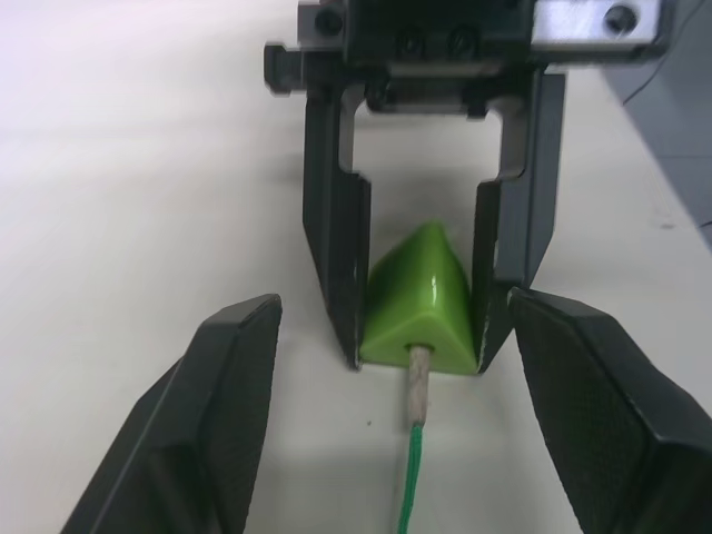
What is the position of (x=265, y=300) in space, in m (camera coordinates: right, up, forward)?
(-0.018, -0.007, 0.089)

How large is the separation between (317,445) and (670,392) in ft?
0.24

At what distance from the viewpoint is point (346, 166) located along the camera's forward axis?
110 mm

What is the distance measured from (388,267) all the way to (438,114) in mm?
46

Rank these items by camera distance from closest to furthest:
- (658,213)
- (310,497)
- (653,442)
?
(653,442), (310,497), (658,213)

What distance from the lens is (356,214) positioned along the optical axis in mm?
103

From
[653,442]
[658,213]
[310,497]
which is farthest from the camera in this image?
[658,213]

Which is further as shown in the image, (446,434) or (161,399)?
(446,434)

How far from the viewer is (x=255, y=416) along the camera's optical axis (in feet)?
0.24

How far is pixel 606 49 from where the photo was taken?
8.7cm

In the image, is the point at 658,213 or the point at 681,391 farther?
the point at 658,213

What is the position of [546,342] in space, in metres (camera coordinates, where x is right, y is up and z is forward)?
(0.034, -0.014, 0.078)

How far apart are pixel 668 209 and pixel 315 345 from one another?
0.12 metres

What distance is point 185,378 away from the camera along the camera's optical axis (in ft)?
0.21

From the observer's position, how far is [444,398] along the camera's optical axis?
10.8 cm

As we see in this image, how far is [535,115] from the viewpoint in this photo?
9.8 cm

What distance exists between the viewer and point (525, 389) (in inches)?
4.25

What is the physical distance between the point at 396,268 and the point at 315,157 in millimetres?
34

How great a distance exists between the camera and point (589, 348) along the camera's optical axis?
66mm

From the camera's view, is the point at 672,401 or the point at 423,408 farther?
the point at 423,408

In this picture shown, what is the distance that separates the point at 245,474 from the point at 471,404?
5.9cm

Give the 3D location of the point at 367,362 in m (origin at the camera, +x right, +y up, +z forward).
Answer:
(0.003, -0.025, 0.113)

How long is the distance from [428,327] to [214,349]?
49 millimetres
